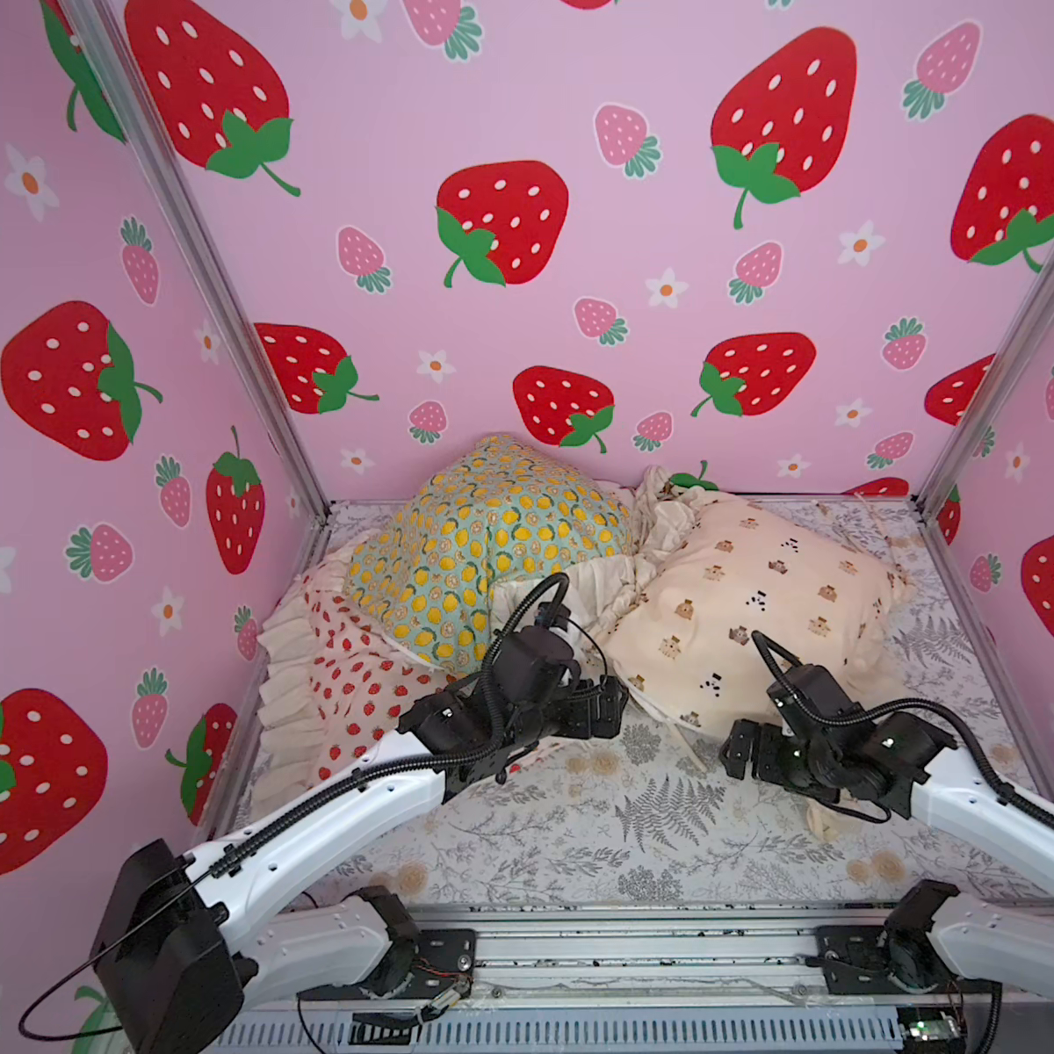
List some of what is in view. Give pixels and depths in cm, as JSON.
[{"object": "aluminium base rail frame", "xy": [528, 977], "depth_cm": 74.8}]
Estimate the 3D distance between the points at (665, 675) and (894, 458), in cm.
67.0
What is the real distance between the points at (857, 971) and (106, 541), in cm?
99.7
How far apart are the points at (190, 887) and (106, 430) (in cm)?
56.1
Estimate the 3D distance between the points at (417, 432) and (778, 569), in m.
0.675
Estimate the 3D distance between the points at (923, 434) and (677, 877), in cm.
86.9
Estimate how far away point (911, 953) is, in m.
0.656
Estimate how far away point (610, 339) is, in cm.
103.0
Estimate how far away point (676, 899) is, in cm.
80.4
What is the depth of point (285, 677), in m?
0.978
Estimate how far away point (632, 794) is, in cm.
88.8
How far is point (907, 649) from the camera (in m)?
1.040
